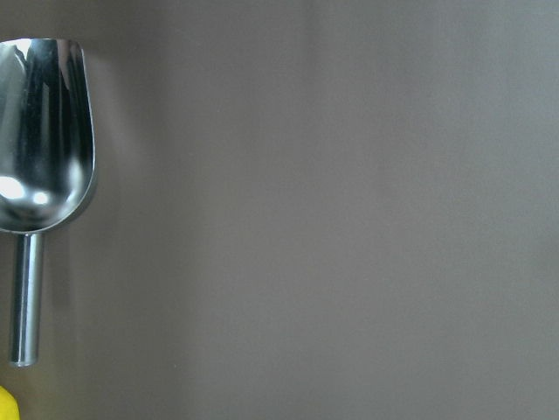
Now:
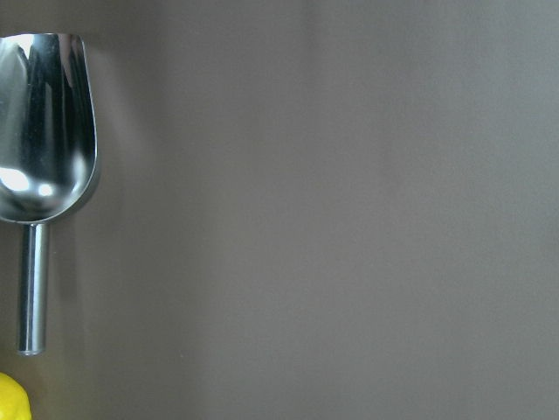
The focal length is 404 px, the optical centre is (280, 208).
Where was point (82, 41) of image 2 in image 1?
[81, 48]
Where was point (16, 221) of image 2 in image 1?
[10, 231]
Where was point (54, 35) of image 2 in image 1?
[52, 40]
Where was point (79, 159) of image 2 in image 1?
[75, 167]
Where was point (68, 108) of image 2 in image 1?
[65, 115]
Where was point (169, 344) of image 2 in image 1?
[163, 354]
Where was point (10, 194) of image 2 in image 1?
[4, 202]
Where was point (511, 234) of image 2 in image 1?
[506, 249]
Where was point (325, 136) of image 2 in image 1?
[325, 149]
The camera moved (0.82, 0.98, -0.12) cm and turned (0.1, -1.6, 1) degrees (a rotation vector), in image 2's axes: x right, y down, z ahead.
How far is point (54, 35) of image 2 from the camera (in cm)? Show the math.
Match in image 1: (52, 40)
Lens distortion: small
Corrected for the turn = (52, 40) rotated by (-0.1, 1.6, -1) degrees = (64, 47)
Parallax in y = 47 - 35 = 12 px
Pixels from centre = 47 - 208 = -161 px
Depth = (focal length × move down - pixels from centre × move ahead) / parallax = (404 × 0.98 - (-161) × (-0.12)) / 12 = (395.92 - 19.32) / 12 = 376.6 / 12 = 31.4 cm
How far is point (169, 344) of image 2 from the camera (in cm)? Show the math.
Match in image 1: (163, 354)
Lens distortion: small
Corrected for the turn = (163, 354) rotated by (-0.1, 1.6, -1) degrees = (178, 356)
Parallax in y = 356 - 344 = 12 px
Pixels from centre = 356 - 208 = 148 px
Depth = (focal length × move down - pixels from centre × move ahead) / parallax = (404 × 0.98 - 148 × (-0.12)) / 12 = (395.92 - (-17.76)) / 12 = 413.68 / 12 = 34.5 cm
